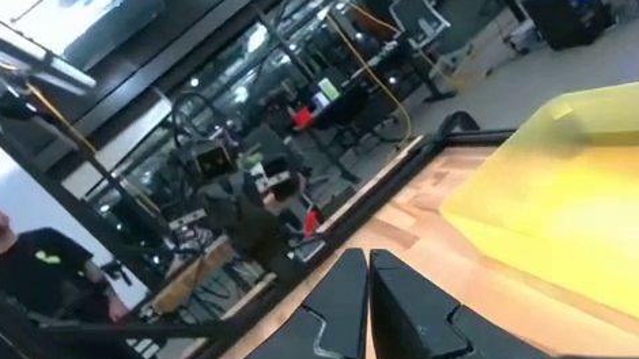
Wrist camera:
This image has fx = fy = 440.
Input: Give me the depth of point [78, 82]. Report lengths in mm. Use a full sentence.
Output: In camera coordinates, point [78, 82] has a depth of 4195 mm.
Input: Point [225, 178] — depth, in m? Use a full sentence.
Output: The estimated depth of point [225, 178] from the camera is 0.606 m.
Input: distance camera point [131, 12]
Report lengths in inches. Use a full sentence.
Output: The distance from the camera to point [131, 12] is 182.9 in.
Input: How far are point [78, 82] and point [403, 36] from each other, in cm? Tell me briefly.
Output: Straight-line distance, point [78, 82] to point [403, 36]: 336.4 cm.
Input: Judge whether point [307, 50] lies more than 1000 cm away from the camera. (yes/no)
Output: no
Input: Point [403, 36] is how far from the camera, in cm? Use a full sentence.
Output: Measured from the camera, point [403, 36] is 500.1 cm away.
